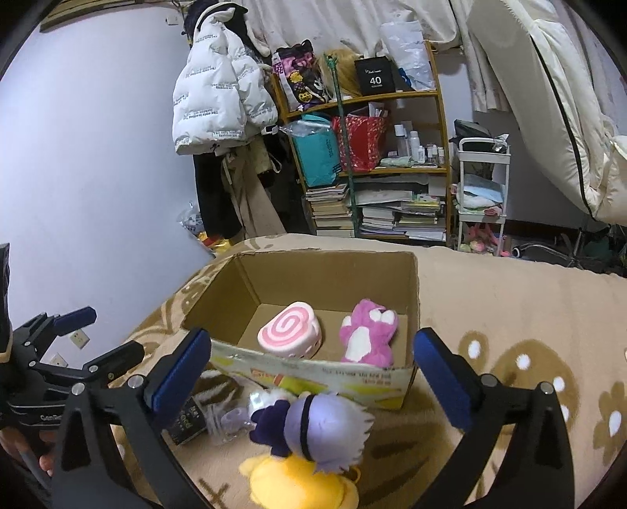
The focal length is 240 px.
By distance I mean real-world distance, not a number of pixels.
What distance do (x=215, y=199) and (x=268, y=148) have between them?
373 mm

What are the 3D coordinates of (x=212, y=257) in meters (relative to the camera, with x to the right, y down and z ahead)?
(-0.610, -0.015, 1.397)

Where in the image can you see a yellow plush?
[298, 482]

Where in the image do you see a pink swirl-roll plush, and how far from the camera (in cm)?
(290, 333), 27.4 cm

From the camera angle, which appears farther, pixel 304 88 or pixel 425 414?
pixel 304 88

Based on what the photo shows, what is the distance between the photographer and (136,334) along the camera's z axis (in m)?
0.429

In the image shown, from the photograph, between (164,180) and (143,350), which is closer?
(143,350)

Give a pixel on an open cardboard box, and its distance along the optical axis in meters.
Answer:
(314, 376), 0.196 meters

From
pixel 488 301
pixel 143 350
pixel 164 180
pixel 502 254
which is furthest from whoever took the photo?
pixel 164 180

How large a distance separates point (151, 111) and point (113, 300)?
1.010m

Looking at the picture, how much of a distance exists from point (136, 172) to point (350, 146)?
1048 mm

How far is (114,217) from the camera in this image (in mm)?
870

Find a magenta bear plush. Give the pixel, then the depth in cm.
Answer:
(368, 333), 25.6 cm

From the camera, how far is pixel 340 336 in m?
0.287

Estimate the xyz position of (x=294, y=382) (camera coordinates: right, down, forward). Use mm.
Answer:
(-18, 124, 223)

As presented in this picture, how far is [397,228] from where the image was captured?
3.565ft

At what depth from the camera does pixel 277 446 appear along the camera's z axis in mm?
169

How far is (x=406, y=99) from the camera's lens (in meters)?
0.929

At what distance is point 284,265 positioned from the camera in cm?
32.3

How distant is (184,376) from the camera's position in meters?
0.075

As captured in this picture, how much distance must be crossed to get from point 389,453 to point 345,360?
0.121m
